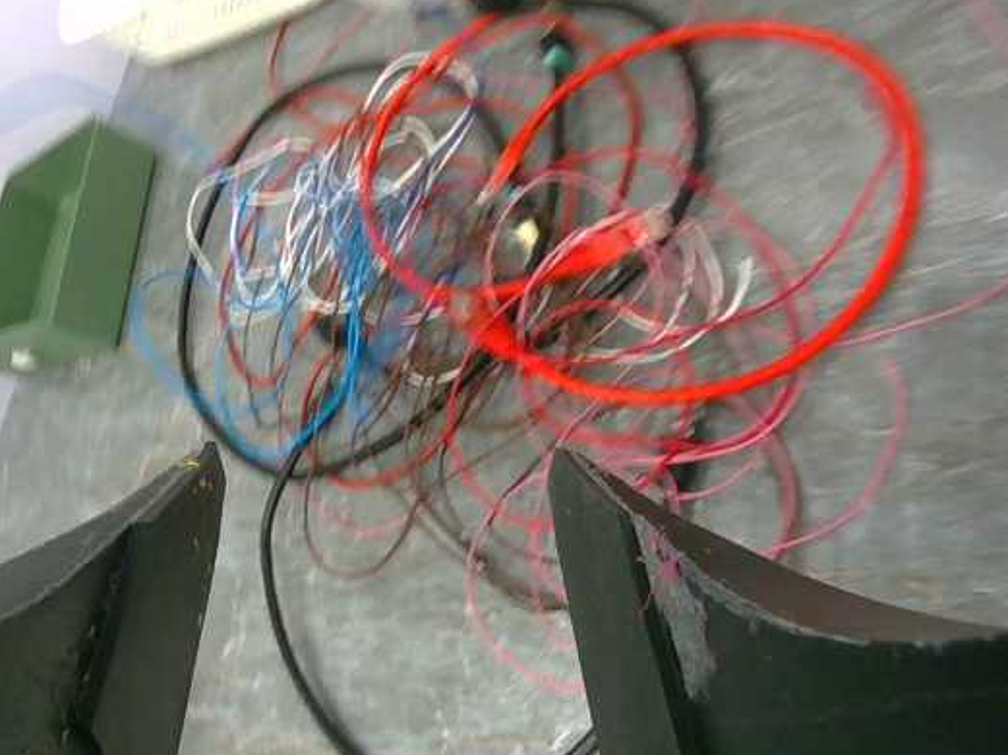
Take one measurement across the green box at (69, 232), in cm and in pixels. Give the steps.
Real span ≈ 22.0 cm
Endpoints: (31, 371), (101, 121)
Span in the image = √((101 - 31)² + (371 - 121)²) = 260 px
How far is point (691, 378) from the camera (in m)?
0.295
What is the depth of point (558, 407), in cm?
32.6
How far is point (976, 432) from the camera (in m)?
0.235
